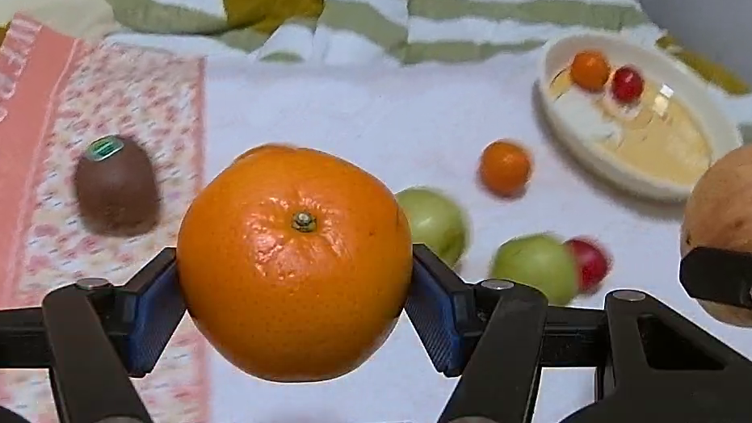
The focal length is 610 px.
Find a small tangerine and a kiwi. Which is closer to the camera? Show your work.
Small tangerine: at (504, 166), depth: about 38.7 cm
Kiwi: at (117, 186), depth: about 33.5 cm
Compare the depths: 33.5 < 38.7
Closer to the camera: kiwi
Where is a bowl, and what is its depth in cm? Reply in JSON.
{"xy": [566, 133], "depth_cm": 42.2}
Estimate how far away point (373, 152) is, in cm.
42.0
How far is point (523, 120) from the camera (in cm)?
46.1
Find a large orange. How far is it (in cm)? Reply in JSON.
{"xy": [295, 261], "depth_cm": 12.1}
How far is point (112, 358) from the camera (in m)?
0.08
